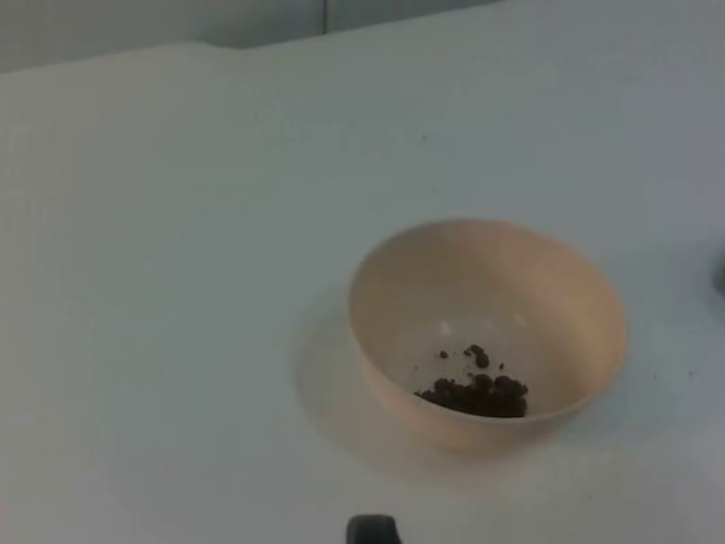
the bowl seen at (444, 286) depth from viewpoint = 513 millimetres
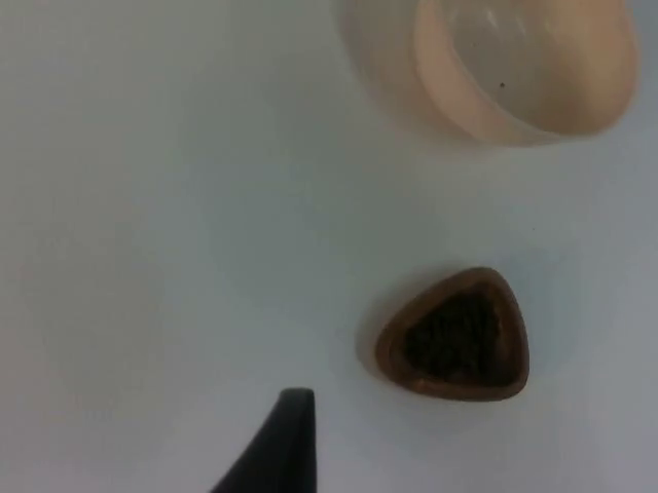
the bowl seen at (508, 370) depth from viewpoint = 363 millimetres
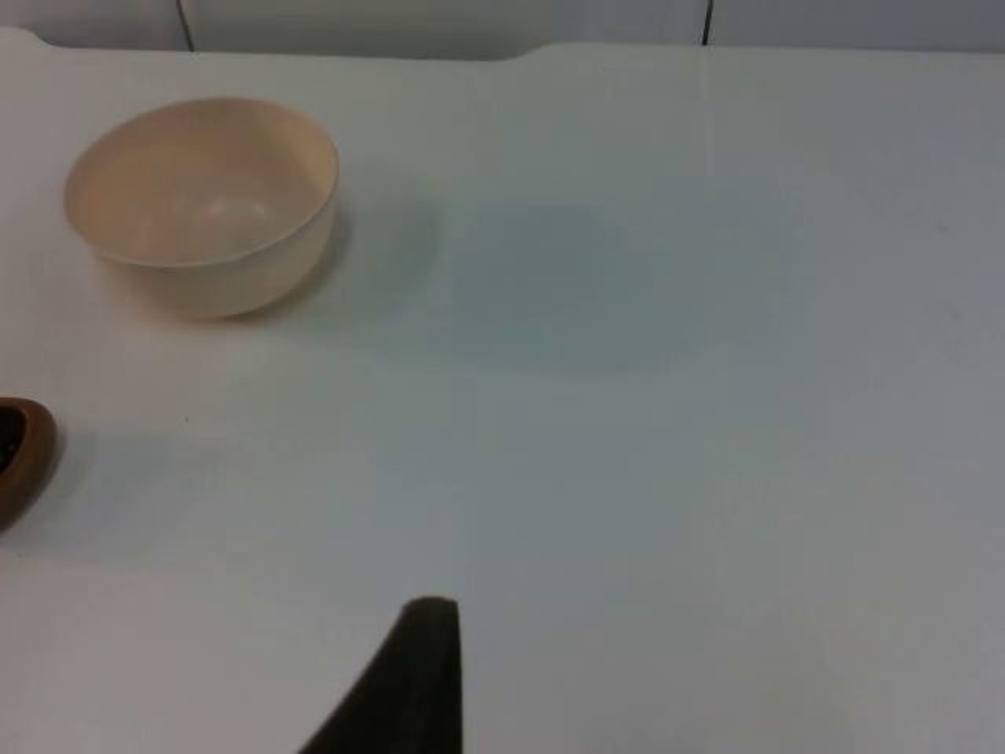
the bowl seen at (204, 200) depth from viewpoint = 589 millimetres
